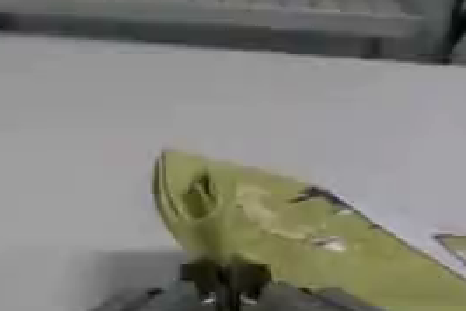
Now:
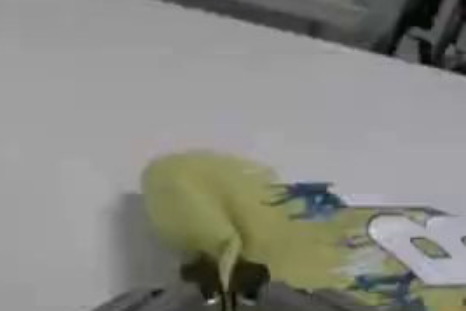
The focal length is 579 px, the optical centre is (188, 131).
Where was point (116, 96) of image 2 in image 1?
[161, 144]
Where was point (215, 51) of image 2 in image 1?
[255, 87]
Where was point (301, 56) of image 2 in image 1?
[340, 78]
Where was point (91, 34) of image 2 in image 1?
[139, 90]
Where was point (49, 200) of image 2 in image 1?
[103, 242]
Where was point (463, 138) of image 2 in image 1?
out of view
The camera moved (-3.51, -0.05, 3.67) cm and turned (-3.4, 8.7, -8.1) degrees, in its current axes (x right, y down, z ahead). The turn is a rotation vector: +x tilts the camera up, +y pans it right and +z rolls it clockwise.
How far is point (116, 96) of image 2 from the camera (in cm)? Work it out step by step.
Match in image 1: (161, 144)
Lens distortion: small
Without the rotation = (161, 144) rotated by (3.4, -8.7, 8.1) degrees = (73, 99)
Shift in x = 73 - 116 = -43 px
Pixels from centre = 73 - 188 = -115 px
Depth = (focal length · move right - pixels from centre · move ahead) / shift = (579 · (-3.51) - (-115) · 3.67) / (-43) = (-2032.29 - (-422.05)) / (-43) = -1610.24 / (-43) = 37.4 cm
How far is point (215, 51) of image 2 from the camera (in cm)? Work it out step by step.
Match in image 1: (255, 87)
Lens distortion: small
Without the rotation = (255, 87) rotated by (3.4, -8.7, 8.1) degrees = (175, 56)
Shift in x = 175 - 215 = -40 px
Pixels from centre = 175 - 188 = -13 px
Depth = (focal length · move right - pixels from centre · move ahead) / shift = (579 · (-3.51) - (-13) · 3.67) / (-40) = (-2032.29 - (-47.71)) / (-40) = -1984.58 / (-40) = 49.6 cm
